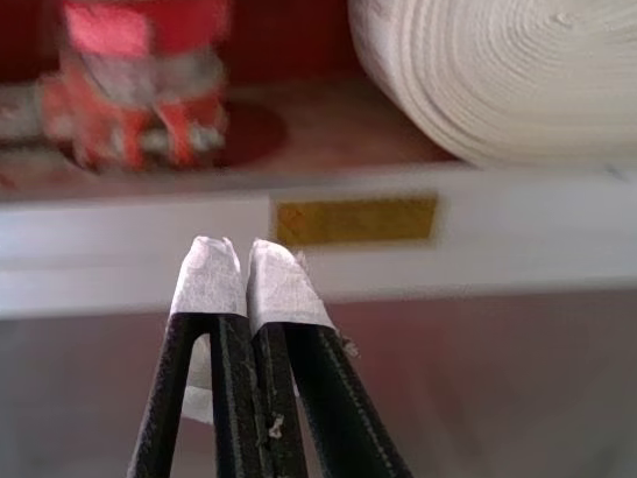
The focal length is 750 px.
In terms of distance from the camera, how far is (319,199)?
0.42 m

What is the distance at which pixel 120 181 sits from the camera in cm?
42.0

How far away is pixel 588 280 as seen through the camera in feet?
1.58

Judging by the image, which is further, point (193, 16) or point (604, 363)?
point (604, 363)

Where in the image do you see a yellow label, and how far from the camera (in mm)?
(354, 219), 428 mm

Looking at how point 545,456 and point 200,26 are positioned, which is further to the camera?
point 545,456

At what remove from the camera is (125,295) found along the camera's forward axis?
1.414ft

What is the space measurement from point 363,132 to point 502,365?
17.8 cm

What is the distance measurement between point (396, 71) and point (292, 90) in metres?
0.14

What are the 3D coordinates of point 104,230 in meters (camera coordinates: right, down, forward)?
(-0.118, -0.005, 0.404)

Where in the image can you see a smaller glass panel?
(479, 431)

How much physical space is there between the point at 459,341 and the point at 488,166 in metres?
0.12

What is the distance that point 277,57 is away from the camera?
0.55 m

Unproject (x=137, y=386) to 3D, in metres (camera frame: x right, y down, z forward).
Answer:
(-0.118, 0.096, 0.479)

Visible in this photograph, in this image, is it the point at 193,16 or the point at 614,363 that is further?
the point at 614,363

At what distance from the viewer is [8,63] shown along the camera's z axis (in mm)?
515

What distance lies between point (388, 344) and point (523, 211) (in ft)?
0.38

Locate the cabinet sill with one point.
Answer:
(12, 234)

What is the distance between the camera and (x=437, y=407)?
53.7 centimetres

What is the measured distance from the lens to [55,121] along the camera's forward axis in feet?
1.44
